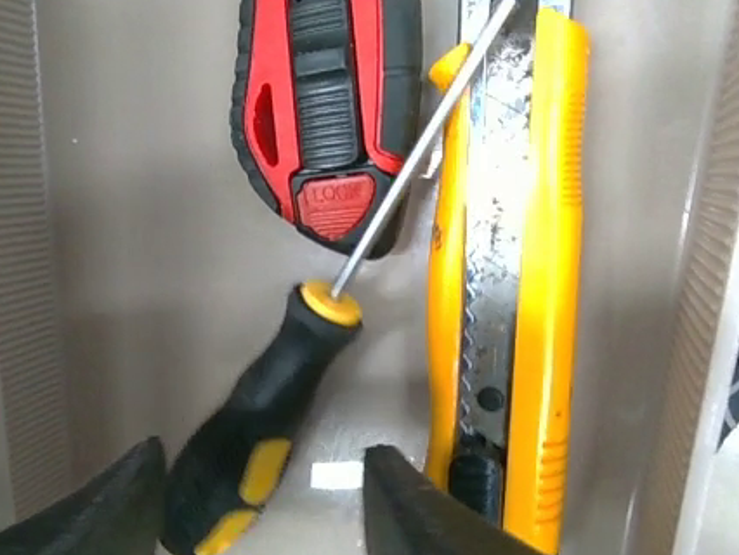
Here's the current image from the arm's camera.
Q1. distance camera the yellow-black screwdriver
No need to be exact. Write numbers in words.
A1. Fifteen centimetres.

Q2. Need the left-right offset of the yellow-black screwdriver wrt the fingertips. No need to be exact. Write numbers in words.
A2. Left by one centimetre.

